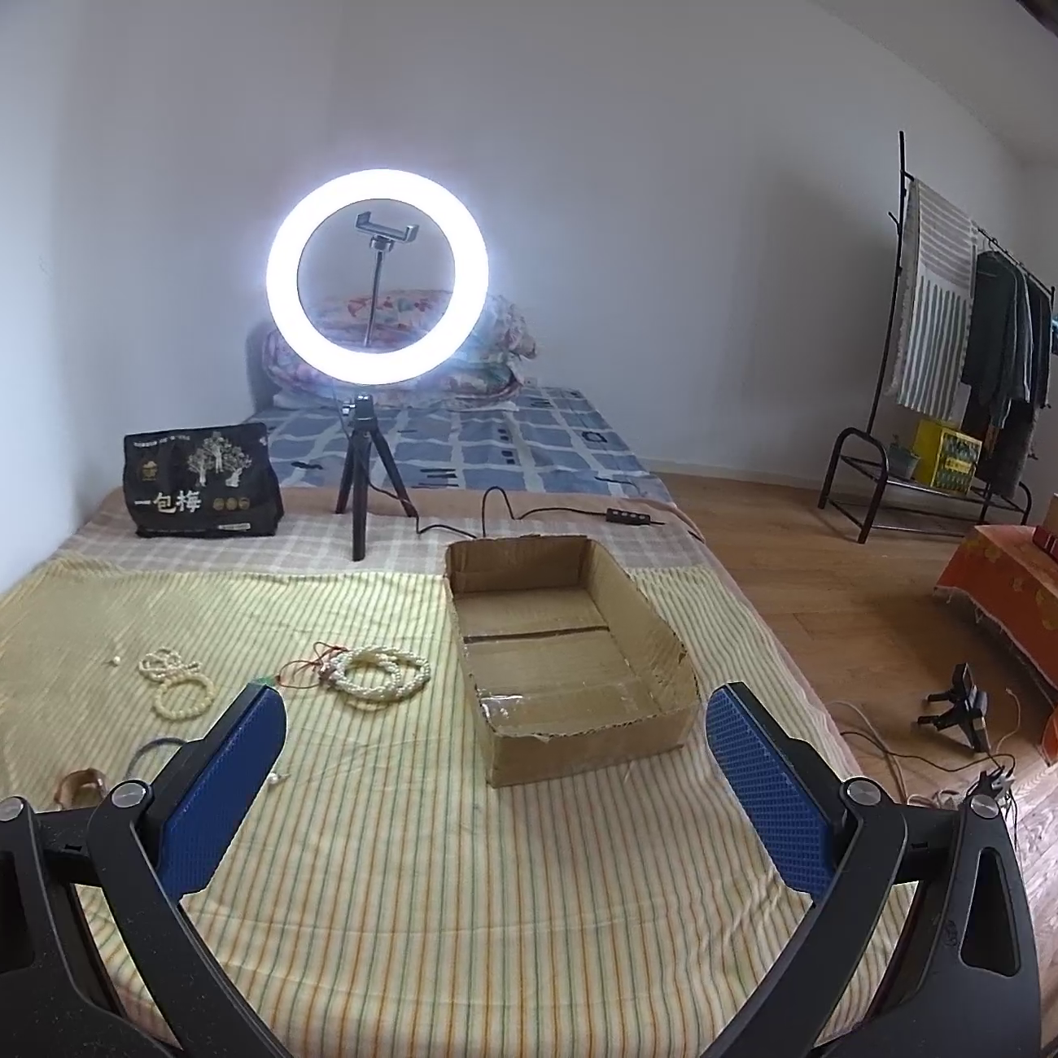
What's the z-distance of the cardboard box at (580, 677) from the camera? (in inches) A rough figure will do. 17 in
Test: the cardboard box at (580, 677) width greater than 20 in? No
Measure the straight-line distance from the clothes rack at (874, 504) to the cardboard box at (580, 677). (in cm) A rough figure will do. 168 cm
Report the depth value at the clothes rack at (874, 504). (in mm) 1454 mm
